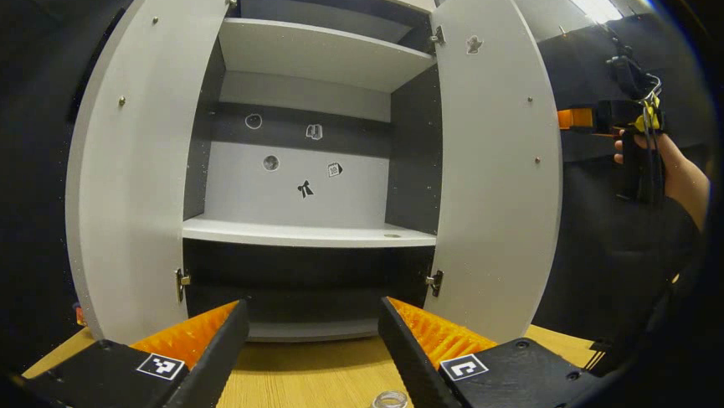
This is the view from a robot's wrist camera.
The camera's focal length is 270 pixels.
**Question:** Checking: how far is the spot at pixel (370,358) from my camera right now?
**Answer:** Looks like 0.510 m.

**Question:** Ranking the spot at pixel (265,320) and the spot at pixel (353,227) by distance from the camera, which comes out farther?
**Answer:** The spot at pixel (353,227) is further.

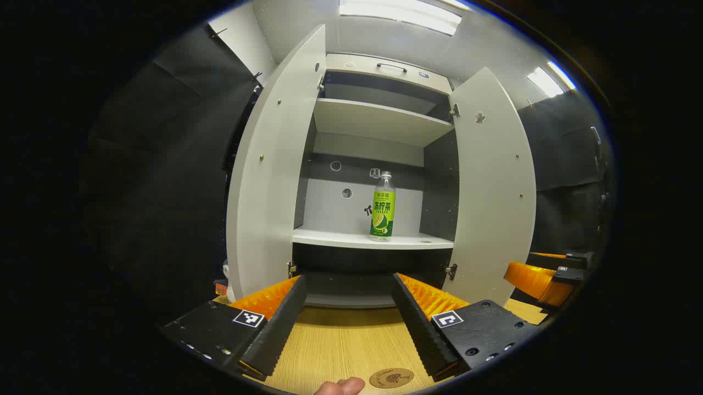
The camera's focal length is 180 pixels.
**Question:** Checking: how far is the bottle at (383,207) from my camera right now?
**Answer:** Looks like 0.437 m.

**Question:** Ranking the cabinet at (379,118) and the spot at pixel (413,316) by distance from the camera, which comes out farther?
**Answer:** The cabinet at (379,118) is further.

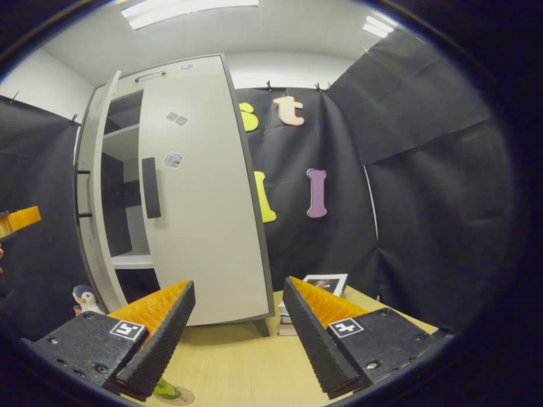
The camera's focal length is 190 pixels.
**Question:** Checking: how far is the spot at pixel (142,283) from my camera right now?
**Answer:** Looks like 0.624 m.

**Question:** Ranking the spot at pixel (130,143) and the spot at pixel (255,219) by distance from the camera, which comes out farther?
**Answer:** The spot at pixel (130,143) is further.

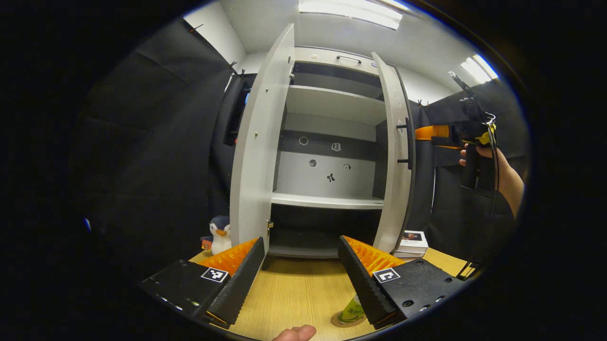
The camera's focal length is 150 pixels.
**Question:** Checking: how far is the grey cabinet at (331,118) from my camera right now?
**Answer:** Looks like 0.691 m.

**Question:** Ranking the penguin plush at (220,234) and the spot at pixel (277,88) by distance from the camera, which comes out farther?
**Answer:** The penguin plush at (220,234) is further.

